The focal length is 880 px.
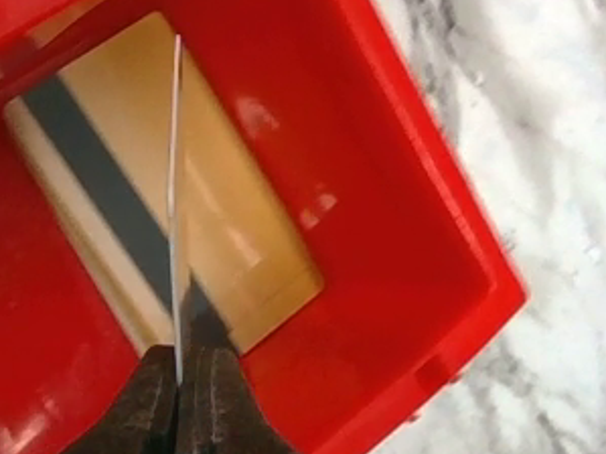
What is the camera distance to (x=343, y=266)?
249 mm

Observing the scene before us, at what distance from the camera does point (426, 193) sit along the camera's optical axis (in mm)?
203

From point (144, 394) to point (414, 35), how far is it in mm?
210

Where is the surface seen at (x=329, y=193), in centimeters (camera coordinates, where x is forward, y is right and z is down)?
(23.5, 0.6, -0.9)

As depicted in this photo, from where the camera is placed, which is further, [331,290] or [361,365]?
[331,290]

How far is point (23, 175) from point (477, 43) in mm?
165

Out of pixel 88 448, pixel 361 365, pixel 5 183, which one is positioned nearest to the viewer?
pixel 88 448

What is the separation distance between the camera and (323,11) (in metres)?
0.192

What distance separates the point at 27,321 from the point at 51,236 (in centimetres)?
2.3

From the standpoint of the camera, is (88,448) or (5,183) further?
(5,183)

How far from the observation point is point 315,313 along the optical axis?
25.0cm

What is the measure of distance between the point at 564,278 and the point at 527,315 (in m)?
0.022

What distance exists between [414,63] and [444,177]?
0.107 metres

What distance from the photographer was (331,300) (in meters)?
0.252

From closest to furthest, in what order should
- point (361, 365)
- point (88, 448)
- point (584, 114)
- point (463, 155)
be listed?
point (88, 448) < point (361, 365) < point (463, 155) < point (584, 114)

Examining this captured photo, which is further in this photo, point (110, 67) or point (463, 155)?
point (463, 155)

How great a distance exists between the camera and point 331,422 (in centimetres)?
18.9

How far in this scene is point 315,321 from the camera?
24.4 centimetres

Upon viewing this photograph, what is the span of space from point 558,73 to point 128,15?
0.168 meters

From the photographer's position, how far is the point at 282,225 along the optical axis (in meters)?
0.257

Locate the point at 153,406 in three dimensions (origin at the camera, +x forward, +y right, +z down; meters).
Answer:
(0.109, -0.019, 0.023)

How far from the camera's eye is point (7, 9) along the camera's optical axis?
0.505ft

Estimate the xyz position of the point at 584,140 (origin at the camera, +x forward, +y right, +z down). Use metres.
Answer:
(0.332, 0.102, -0.031)
